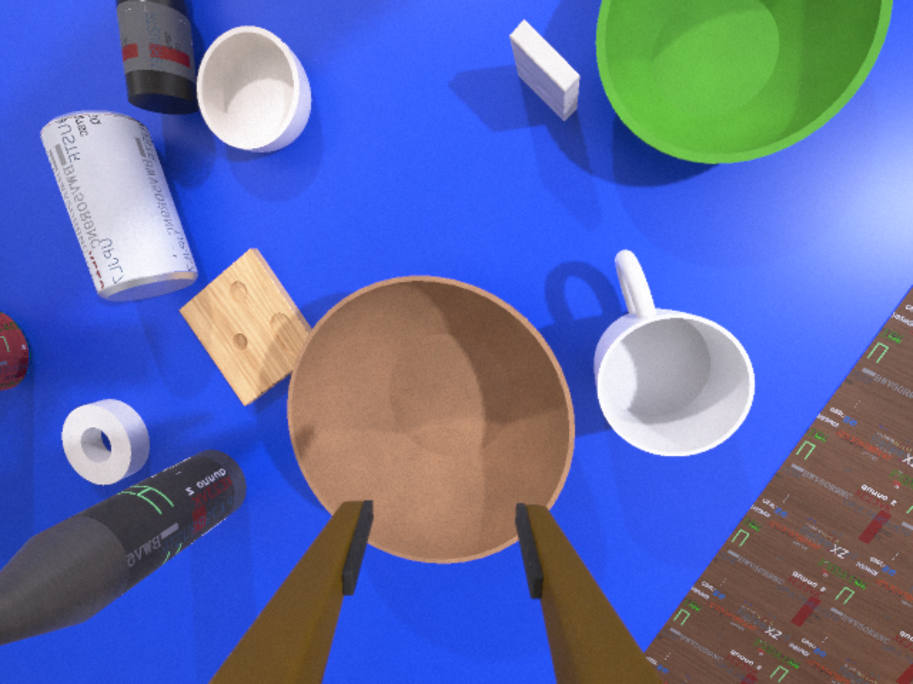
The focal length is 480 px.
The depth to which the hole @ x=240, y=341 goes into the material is 0.8cm.
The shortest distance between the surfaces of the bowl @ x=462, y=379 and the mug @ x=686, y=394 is 1.5cm.
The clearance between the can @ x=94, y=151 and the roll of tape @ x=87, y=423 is 10.4cm.
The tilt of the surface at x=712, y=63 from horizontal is 0 deg.
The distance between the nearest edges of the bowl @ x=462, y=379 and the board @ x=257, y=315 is 4.1cm.
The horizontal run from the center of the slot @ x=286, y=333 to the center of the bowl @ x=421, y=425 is 13.4cm.
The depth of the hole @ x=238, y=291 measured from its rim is 0.4cm.
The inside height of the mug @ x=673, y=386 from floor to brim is 6.1cm.
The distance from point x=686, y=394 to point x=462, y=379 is 15.0cm.
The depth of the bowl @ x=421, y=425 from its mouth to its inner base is 6.8cm.
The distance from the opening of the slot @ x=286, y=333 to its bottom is 0.4cm.
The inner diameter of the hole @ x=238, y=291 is 1.6cm.
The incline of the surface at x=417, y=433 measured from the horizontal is 1 deg.
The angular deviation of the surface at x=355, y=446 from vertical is 36 deg.
